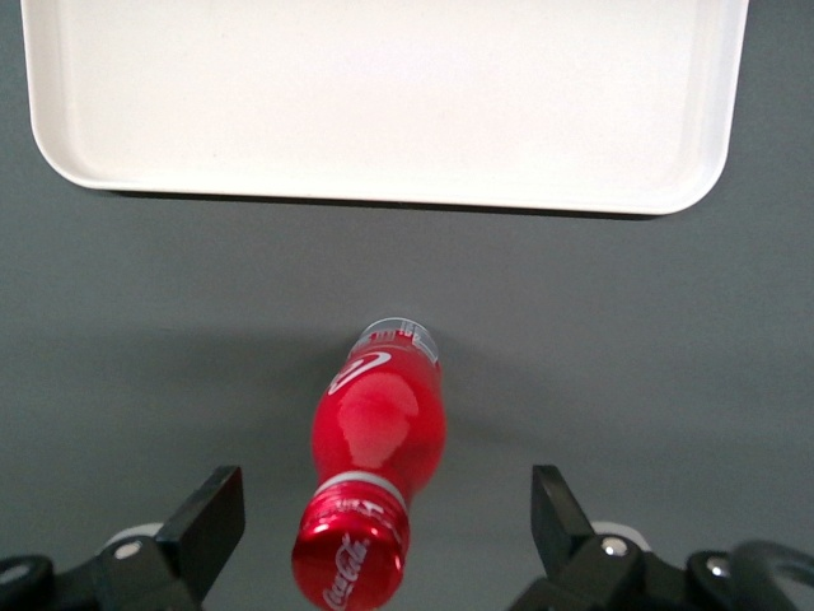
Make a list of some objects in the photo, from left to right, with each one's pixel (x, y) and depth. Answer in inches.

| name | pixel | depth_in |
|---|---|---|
| red Coca-Cola bottle | [378, 438] | 6.2 |
| white rectangular tray | [602, 106] | 10.4 |

